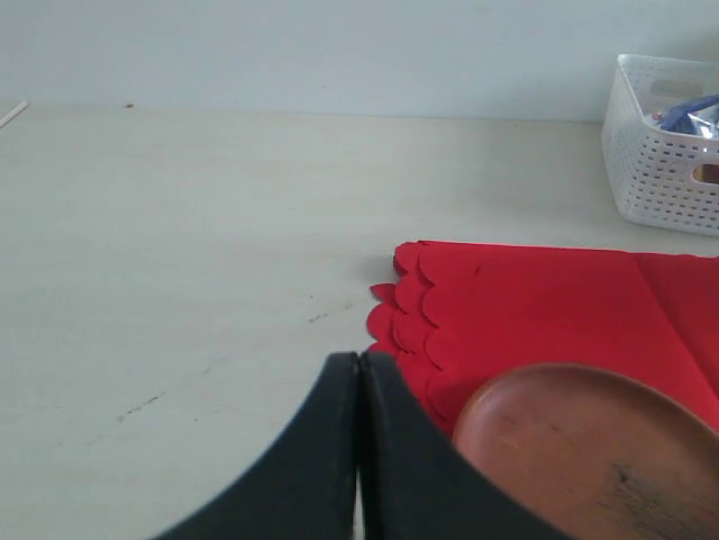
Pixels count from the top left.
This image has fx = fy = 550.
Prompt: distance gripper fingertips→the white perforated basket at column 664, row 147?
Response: Looks like 40.7 cm.

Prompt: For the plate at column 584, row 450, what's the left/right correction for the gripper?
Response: It's 11.5 cm to the right.

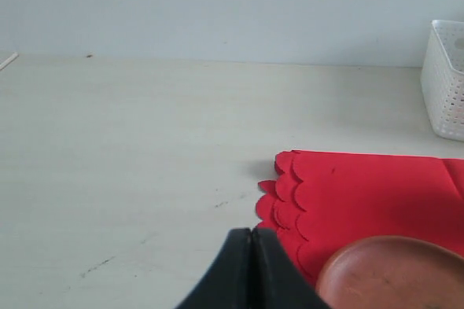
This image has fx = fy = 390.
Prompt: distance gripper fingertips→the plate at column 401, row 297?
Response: Looks like 21.4 cm.

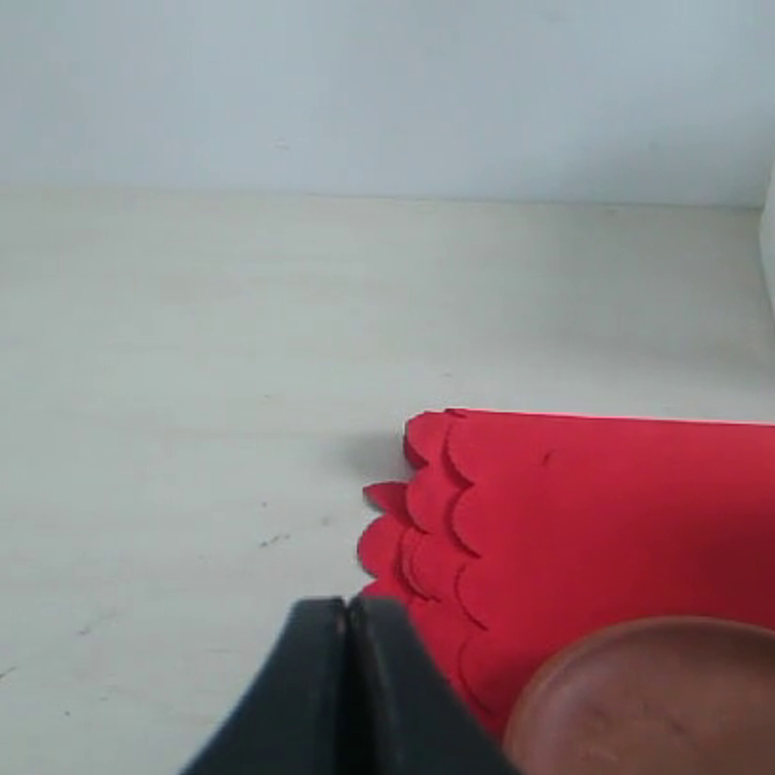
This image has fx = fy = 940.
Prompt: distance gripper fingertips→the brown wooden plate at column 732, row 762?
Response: Looks like 21.8 cm.

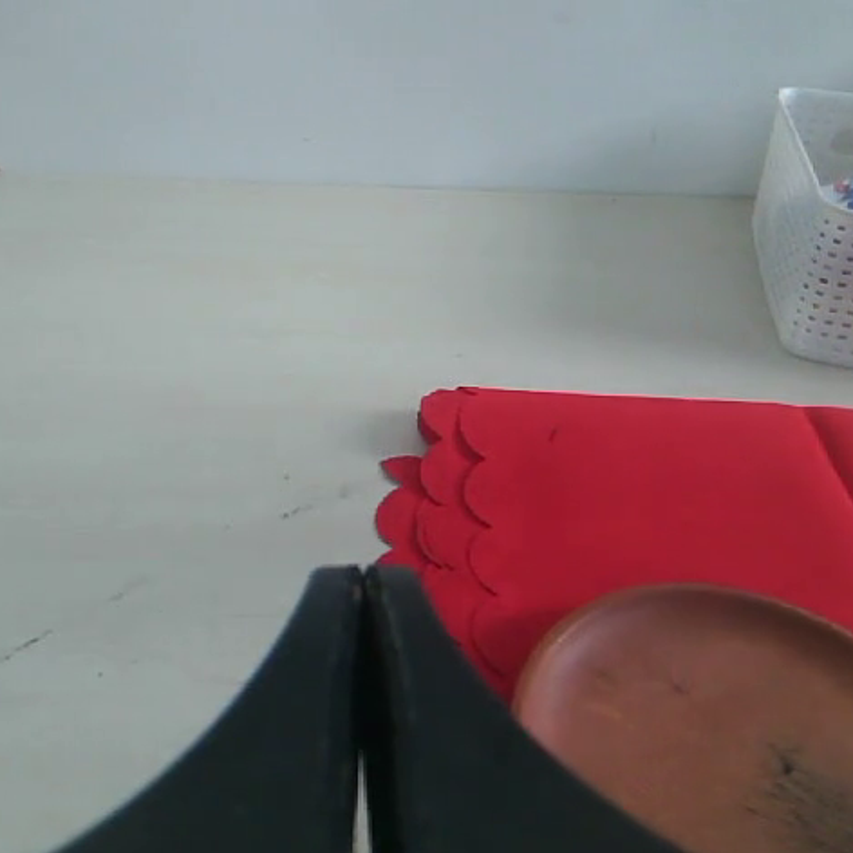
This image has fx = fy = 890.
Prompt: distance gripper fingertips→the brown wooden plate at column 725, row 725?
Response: Looks like 21.4 cm.

